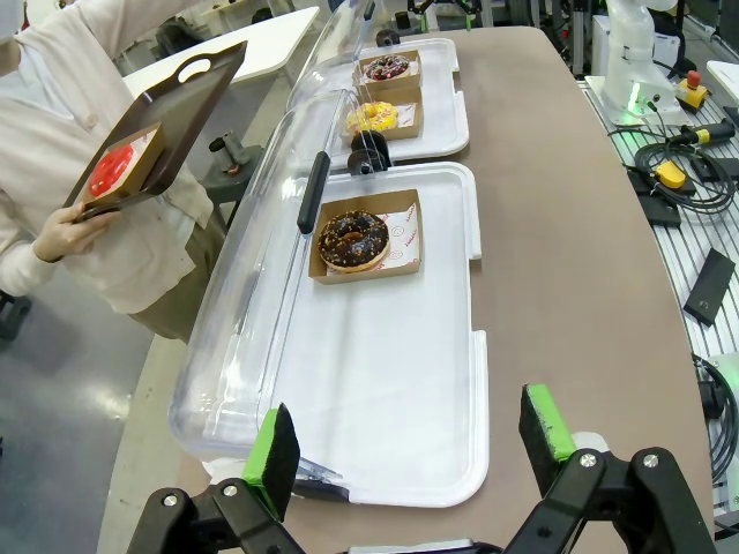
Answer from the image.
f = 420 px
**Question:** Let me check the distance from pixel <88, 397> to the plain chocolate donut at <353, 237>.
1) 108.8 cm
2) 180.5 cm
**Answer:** 2

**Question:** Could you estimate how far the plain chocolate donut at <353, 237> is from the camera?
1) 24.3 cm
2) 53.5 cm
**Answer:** 2

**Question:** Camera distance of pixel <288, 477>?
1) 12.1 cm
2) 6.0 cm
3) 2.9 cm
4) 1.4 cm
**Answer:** 1

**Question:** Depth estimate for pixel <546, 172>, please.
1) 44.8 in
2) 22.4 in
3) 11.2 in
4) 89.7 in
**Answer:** 2

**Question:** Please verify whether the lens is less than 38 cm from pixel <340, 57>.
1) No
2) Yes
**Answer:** 1

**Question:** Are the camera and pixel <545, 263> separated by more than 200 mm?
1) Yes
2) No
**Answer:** 1

